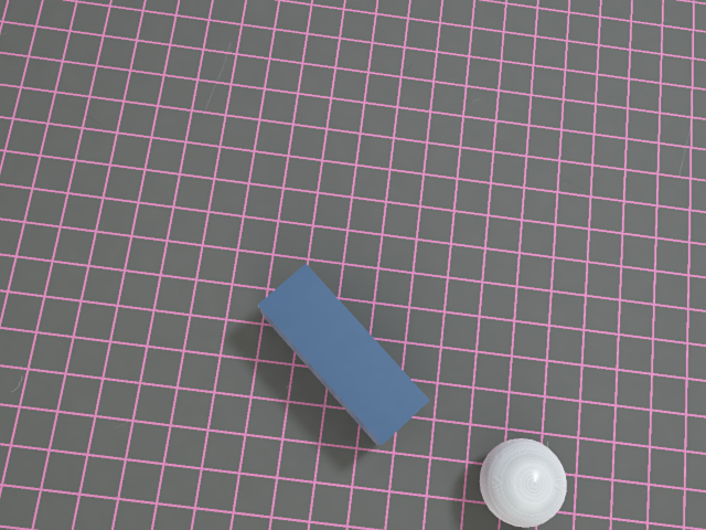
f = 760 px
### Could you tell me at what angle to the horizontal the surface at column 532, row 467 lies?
21 degrees

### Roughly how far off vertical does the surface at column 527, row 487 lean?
81 degrees

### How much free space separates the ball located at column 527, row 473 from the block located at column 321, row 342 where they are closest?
43 mm

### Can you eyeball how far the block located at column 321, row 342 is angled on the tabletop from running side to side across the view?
48 degrees

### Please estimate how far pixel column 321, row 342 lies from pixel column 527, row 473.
122 mm

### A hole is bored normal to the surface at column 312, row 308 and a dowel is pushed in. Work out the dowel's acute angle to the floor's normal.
0 degrees

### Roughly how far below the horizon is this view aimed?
76 degrees

